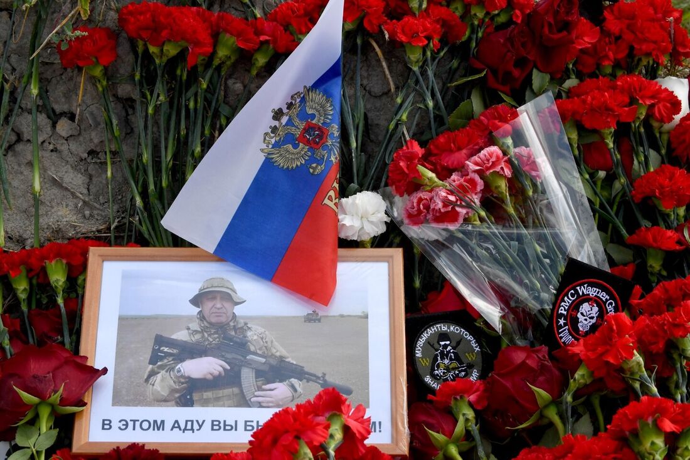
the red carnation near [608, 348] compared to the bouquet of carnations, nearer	The red carnation.
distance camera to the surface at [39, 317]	1190 millimetres.
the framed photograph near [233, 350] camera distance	1146 millimetres.
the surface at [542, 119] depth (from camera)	1202 millimetres.
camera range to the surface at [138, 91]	1267 millimetres.
